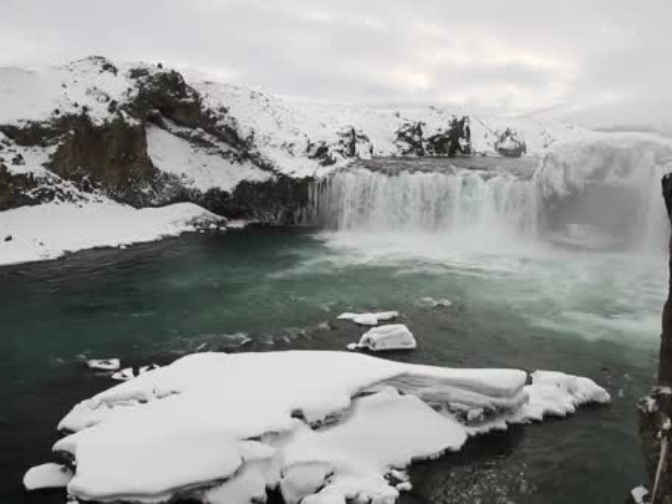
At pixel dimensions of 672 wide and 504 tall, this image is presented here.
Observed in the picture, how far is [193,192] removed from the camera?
31.9 meters

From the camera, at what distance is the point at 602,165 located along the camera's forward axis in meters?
23.6

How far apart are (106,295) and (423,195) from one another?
1702 centimetres

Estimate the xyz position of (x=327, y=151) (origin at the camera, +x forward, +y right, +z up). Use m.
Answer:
(34.01, -0.48, 6.10)

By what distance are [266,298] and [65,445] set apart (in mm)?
9930

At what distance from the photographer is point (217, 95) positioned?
119 ft

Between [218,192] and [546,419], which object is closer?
[546,419]

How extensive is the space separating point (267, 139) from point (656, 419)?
2922 centimetres

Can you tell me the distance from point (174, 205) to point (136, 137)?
4155 mm

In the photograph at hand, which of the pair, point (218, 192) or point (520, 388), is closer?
point (520, 388)

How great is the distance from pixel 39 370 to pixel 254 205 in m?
20.7

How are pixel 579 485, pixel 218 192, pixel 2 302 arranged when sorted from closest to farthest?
pixel 579 485 < pixel 2 302 < pixel 218 192

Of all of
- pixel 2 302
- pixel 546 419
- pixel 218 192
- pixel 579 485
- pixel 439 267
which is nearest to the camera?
pixel 579 485

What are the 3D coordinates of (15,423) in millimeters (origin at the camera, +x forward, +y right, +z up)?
(10057, -5551, -2979)

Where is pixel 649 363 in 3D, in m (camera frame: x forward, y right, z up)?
(12.45, 7.13, -2.54)

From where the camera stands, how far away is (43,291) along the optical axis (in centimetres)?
1857

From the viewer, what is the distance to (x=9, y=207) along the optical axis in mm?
25721

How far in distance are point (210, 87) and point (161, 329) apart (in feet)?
84.5

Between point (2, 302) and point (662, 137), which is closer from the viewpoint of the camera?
point (2, 302)

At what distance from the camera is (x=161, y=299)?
17.9 meters

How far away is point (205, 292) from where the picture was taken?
18736mm

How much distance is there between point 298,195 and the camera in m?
31.7

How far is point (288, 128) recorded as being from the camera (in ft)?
114
